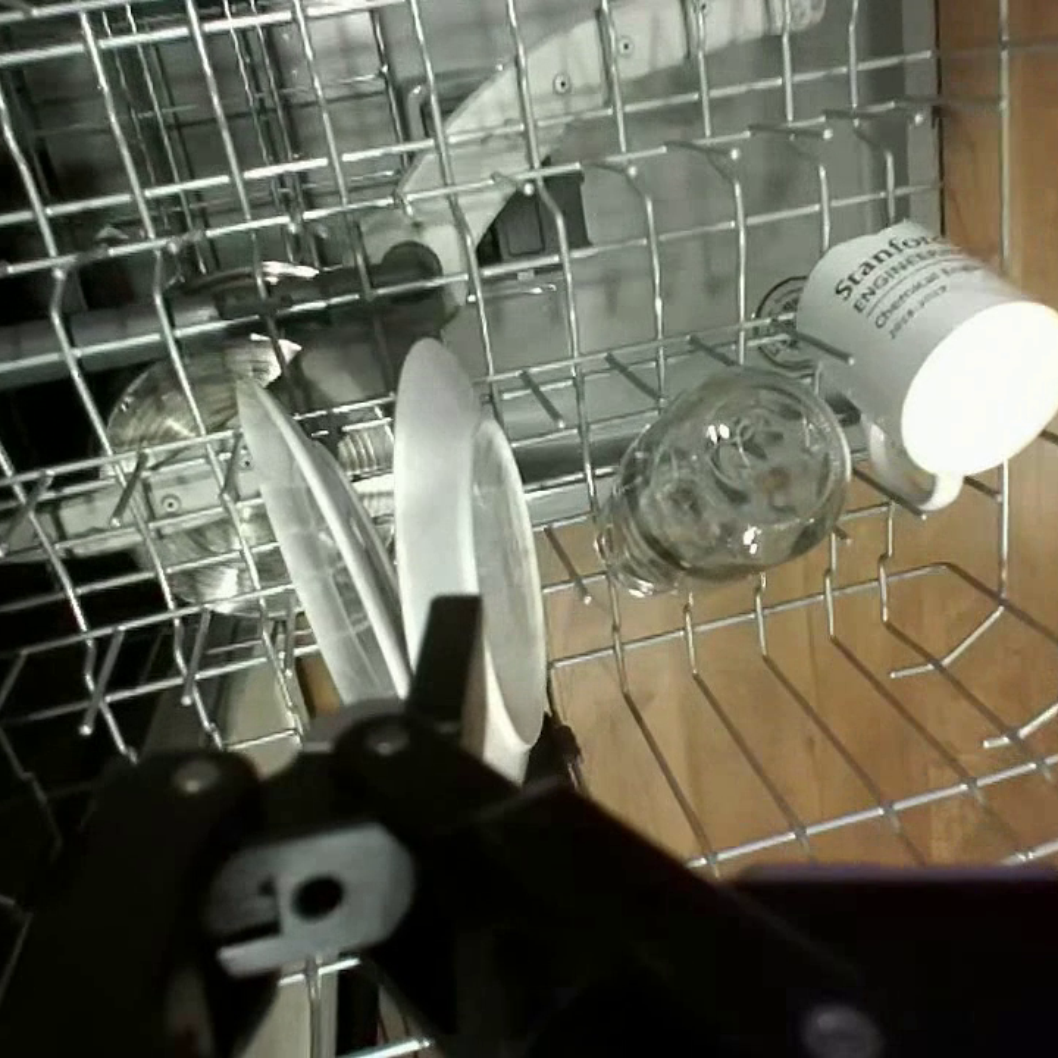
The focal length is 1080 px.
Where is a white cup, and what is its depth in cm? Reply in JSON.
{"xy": [957, 347], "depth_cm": 42.7}
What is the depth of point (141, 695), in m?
0.518
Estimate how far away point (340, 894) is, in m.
0.115
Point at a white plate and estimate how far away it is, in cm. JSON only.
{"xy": [460, 512], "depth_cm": 36.8}
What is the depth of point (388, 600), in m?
0.350
